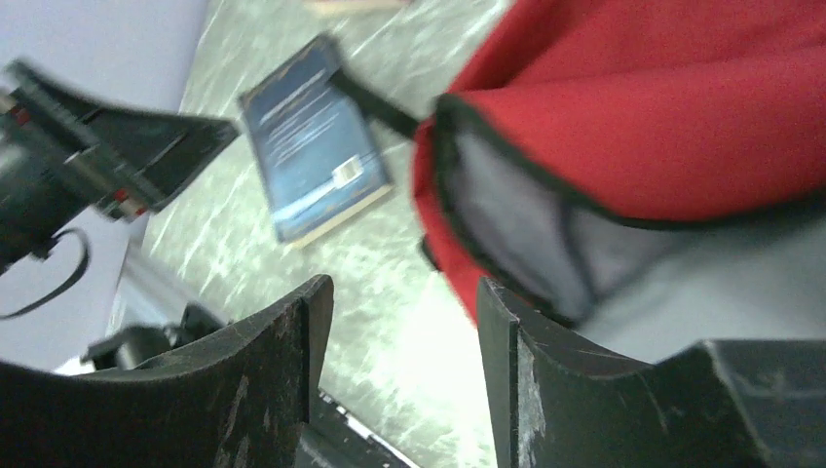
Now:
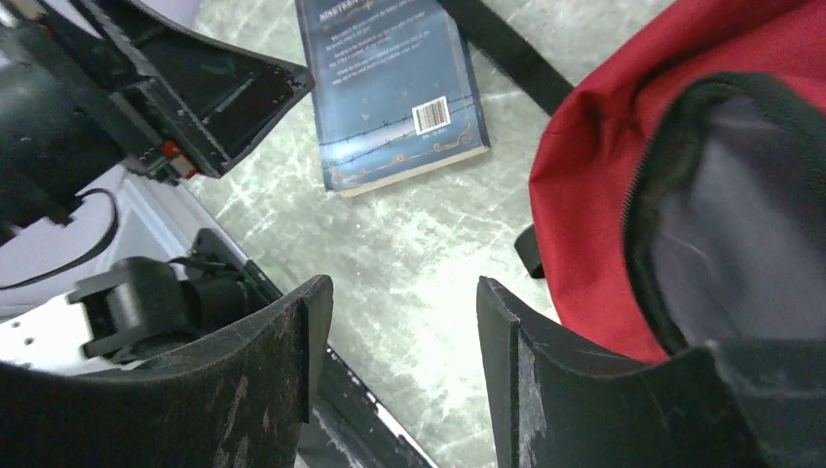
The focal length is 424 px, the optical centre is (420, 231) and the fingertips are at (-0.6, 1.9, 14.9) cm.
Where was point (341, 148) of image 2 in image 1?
[288, 210]
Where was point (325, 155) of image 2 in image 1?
[278, 217]
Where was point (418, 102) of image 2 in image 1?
[337, 164]
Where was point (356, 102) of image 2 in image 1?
[293, 175]
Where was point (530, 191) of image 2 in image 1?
[417, 205]
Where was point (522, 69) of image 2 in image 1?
[404, 126]
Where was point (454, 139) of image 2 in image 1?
[366, 184]
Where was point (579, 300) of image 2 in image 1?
[466, 278]
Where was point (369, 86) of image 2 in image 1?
[301, 161]
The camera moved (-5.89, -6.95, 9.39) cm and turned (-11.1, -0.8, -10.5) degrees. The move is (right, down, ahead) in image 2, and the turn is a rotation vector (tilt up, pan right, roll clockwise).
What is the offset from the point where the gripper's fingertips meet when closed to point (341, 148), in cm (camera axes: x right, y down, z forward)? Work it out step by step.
Same point in image 1: (288, 210)
Lens distortion: small
With the camera's turn undone = (288, 210) rotated by (11.1, 0.8, 10.5) degrees = (304, 102)
Shift in y = 102 - 148 = -46 px
Pixels from centre = 102 - 231 = -129 px
Depth = (focal length · move down - pixels from centre · move ahead) / shift = (424 · (-6.95) - (-129) · 9.39) / (-46) = (-2946.8 - (-1211.31)) / (-46) = -1735.49 / (-46) = 37.7 cm
Right of the camera = (x - centre x) · depth / focal length = (341 - 420) · 37.7 / 424 = -7.0 cm
Down from the camera = (y - centre y) · depth / focal length = (148 - 231) · 37.7 / 424 = -7.4 cm
From the fingertips = (right, down, depth) - fingertips = (-7.0, -7.4, 37.7) - (-0.6, 1.9, 14.9) = (-6.4, -9.3, 22.8) cm
Would closing now pinch that exact spot? no
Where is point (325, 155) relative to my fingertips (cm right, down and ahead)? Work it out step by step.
Same point in image 1: (278, 217)
Lens distortion: small
With the camera's turn undone = (278, 217) rotated by (11.1, 0.8, 10.5) degrees = (293, 108)
Shift in y = 108 - 155 = -47 px
Pixels from centre = 108 - 231 = -123 px
Depth = (focal length · move down - pixels from centre · move ahead) / shift = (424 · (-6.95) - (-123) · 9.39) / (-47) = (-2946.8 - (-1154.97)) / (-47) = -1791.83 / (-47) = 38.1 cm
Right of the camera = (x - centre x) · depth / focal length = (325 - 420) · 38.1 / 424 = -8.5 cm
Down from the camera = (y - centre y) · depth / focal length = (155 - 231) · 38.1 / 424 = -6.8 cm
From the fingertips = (right, down, depth) - fingertips = (-8.5, -6.8, 38.1) - (-0.6, 1.9, 14.9) = (-7.9, -8.7, 23.2) cm
Would closing now pinch that exact spot? no
